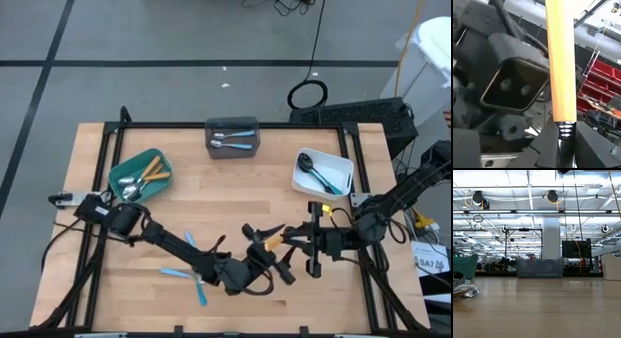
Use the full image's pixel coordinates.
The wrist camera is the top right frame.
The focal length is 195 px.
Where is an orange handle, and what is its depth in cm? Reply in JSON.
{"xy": [559, 53], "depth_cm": 10.2}
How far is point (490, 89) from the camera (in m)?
0.141
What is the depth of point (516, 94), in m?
0.154
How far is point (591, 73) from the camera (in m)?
4.027
